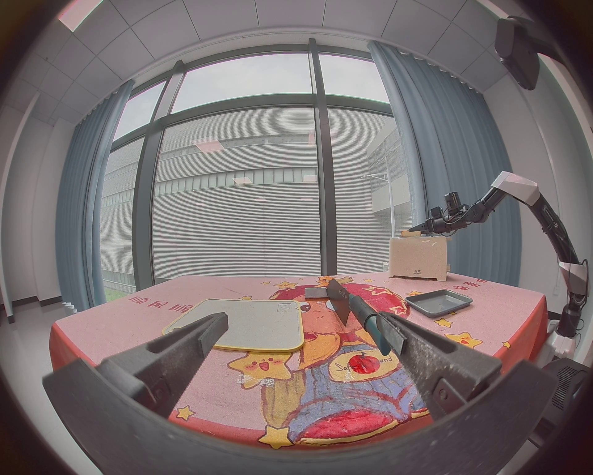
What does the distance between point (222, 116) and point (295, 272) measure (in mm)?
1372

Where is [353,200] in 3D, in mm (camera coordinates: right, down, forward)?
(395, -247, 1045)

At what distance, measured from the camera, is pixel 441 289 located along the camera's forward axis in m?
0.336

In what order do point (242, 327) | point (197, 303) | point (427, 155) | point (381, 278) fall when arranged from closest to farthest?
point (242, 327)
point (197, 303)
point (381, 278)
point (427, 155)

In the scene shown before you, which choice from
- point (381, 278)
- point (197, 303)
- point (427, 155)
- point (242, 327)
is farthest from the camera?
point (427, 155)

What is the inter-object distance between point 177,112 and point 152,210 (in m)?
0.928

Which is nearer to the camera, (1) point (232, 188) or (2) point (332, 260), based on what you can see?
(2) point (332, 260)

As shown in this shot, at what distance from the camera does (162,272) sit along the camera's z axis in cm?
107.9

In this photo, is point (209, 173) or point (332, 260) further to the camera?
point (209, 173)

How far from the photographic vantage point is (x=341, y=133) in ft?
3.443

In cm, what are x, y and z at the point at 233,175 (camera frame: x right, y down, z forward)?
(-44.1, -44.0, 107.1)

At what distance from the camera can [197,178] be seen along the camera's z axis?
1.072 m

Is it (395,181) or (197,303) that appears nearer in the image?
(197,303)

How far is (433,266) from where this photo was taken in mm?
458

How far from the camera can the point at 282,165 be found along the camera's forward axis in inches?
42.20

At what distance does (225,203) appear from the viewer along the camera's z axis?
1070 mm

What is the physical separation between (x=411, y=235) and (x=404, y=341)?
62.2 cm

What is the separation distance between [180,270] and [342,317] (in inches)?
49.46

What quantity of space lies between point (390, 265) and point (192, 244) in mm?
1233

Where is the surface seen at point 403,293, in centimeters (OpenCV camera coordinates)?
(30.8, 16.0, 39.4)

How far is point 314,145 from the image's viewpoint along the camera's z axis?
1.074 metres

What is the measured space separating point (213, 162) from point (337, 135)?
0.939 metres

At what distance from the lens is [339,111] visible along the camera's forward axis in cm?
105.3
